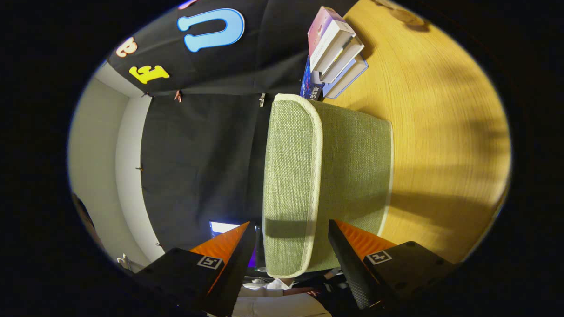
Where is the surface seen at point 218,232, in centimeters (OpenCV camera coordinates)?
(-44.6, 57.3, 87.0)

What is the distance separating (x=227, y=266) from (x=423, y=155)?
23.2cm

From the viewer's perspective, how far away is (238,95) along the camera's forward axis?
1059 millimetres

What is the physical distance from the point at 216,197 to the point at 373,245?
1141mm

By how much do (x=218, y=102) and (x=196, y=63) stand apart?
16.97 inches

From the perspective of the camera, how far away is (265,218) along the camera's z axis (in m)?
0.139

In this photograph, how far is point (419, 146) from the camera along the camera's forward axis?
0.137 meters

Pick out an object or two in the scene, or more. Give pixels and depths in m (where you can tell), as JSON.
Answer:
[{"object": "stacked books", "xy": [336, 53], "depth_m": 0.213}, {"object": "worktop", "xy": [437, 141]}, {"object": "storage box", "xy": [316, 182], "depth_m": 0.136}]

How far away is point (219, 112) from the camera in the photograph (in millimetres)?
1057

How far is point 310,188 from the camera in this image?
13.8 cm

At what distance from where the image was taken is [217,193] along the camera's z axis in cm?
103.9

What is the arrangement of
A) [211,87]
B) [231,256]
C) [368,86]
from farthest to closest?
1. [211,87]
2. [368,86]
3. [231,256]

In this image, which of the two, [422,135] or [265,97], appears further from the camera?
[265,97]

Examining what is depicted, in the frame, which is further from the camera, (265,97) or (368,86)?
(265,97)

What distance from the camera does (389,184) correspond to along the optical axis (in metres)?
0.181

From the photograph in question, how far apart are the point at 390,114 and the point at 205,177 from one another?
115.4 centimetres

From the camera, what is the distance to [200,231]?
1005 mm

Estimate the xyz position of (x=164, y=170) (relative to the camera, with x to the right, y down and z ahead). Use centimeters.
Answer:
(-99.2, 10.7, 101.0)
